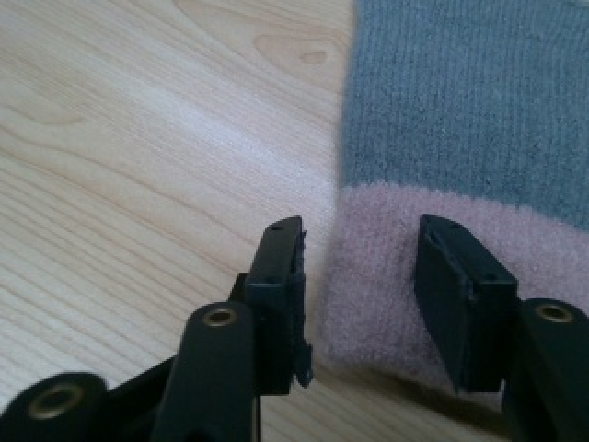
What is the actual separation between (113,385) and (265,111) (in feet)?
0.319

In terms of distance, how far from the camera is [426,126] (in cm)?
13.1

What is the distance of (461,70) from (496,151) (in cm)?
3.4

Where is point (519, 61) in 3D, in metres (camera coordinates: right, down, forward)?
(0.084, -0.059, 0.142)

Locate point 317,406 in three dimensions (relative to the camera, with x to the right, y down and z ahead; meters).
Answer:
(0.006, 0.051, 0.110)

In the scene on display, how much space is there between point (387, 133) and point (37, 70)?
130mm

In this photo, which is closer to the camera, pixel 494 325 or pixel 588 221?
pixel 494 325

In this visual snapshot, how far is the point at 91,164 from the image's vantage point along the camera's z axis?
13.9 cm

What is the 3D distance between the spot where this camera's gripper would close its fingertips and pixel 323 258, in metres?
0.016

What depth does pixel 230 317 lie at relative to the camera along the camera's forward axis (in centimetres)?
6.7

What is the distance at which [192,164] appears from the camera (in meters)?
0.137

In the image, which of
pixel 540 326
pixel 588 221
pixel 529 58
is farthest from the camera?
pixel 529 58

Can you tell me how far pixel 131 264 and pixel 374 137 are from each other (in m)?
0.087

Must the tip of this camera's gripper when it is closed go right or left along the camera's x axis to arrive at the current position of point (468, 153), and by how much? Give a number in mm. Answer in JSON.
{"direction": "right", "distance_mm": 39}

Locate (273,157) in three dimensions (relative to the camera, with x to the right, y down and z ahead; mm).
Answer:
(-7, -21, 136)

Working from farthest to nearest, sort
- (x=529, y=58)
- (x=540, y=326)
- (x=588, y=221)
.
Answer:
1. (x=529, y=58)
2. (x=588, y=221)
3. (x=540, y=326)

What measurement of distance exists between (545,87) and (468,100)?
32 mm

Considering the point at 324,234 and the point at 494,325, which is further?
the point at 324,234

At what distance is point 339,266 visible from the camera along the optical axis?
0.097 meters

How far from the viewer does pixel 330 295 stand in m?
0.100

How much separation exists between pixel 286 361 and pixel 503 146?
0.102 metres

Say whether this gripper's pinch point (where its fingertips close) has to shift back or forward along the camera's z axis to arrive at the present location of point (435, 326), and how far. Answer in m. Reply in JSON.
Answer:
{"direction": "back", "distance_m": 0.030}

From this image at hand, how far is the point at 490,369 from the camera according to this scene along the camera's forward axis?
0.069 meters

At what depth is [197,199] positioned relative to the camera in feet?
0.434

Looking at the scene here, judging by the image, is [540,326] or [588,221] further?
[588,221]

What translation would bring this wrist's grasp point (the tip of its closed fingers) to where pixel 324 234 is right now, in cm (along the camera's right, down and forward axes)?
(-0.8, -0.2, 1.4)

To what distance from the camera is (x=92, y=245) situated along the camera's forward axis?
130 mm
